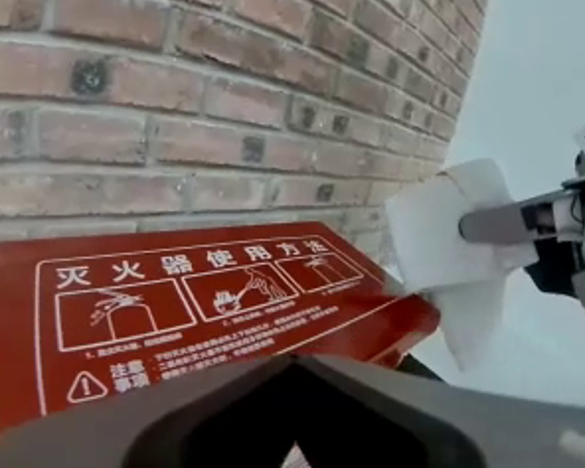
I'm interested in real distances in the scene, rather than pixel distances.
spatial distance the point at (x=135, y=210) to the point at (x=350, y=145) ... 35.3 cm
box position in the image ... (x=180, y=314)
cloth pixel ... (x=453, y=247)
camera depth of the point at (x=390, y=48) ... 44.1 cm
